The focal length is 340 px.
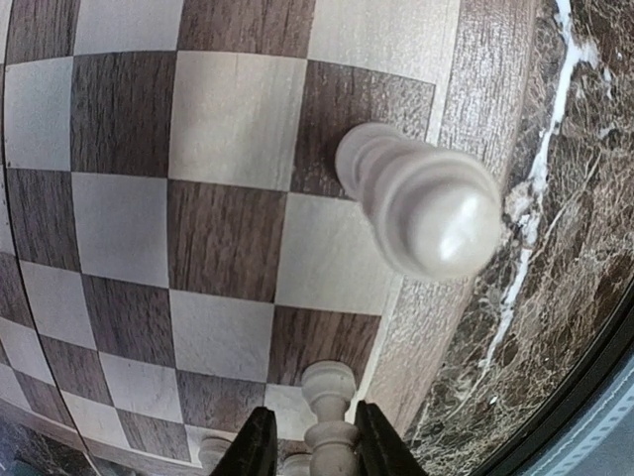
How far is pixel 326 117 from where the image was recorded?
0.072 m

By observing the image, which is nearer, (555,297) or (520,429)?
(555,297)

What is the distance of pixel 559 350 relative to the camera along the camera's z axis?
0.131 meters

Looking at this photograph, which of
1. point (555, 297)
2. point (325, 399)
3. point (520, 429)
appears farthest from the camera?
point (520, 429)

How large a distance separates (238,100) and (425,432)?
0.560 feet

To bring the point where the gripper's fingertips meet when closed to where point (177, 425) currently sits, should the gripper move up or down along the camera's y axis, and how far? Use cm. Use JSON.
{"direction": "down", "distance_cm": 1.8}

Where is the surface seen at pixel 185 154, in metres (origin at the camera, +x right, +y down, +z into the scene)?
(-0.029, -0.020, 0.074)

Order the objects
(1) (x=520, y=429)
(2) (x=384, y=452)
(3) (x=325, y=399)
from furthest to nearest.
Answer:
(1) (x=520, y=429) → (3) (x=325, y=399) → (2) (x=384, y=452)

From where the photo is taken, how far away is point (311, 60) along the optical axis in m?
0.067

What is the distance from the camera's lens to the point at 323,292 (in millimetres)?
88

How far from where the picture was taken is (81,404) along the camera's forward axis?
0.358 ft

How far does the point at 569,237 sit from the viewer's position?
0.357 feet

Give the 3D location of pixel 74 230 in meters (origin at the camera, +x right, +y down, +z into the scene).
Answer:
(-0.066, -0.002, 0.081)

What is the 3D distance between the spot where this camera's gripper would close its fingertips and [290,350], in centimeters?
2.3

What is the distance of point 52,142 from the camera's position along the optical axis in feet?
0.233

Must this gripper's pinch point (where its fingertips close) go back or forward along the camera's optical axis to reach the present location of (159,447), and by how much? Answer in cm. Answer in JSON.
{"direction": "forward", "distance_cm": 2.5}

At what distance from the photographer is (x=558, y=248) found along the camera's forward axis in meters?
0.111

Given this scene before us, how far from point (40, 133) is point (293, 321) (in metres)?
0.089

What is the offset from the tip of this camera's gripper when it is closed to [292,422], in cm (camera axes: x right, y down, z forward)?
(-0.8, 1.1, 1.6)

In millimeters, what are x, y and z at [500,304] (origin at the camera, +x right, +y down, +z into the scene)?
(77, 26, 120)

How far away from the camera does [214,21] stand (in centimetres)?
6.3

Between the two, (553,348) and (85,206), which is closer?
(85,206)

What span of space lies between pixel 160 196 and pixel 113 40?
1.64 inches

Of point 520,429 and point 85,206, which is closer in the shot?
point 85,206

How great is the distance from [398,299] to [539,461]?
220mm

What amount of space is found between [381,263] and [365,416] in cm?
4.1

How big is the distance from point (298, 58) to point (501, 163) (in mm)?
55
